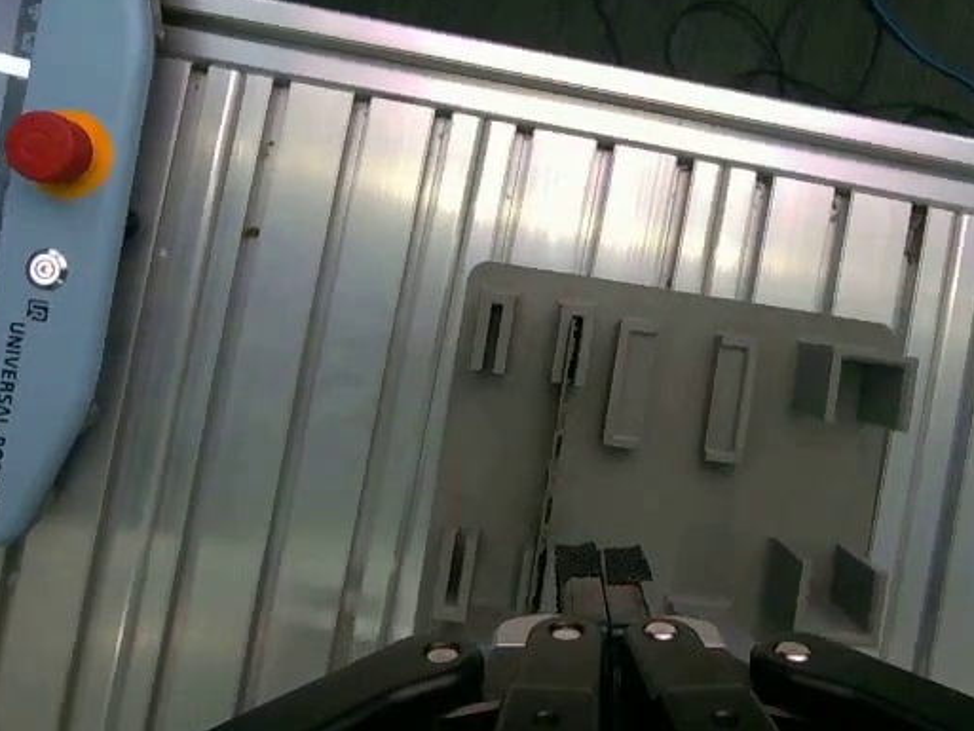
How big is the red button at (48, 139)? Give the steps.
True span: about 2.8 cm
Opposite edges: (48, 112), (48, 183)
Apparent span = 183 - 112 = 71 px
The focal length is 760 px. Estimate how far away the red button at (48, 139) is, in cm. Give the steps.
Depth = focal length * true span / apparent span = 760 * 2.8 / 71 = 30.0 cm
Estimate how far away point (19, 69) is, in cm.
32.0
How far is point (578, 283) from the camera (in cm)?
35.6
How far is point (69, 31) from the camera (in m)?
0.317
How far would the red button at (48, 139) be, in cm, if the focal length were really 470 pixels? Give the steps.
Depth = focal length * true span / apparent span = 470 * 2.8 / 71 = 18.5 cm
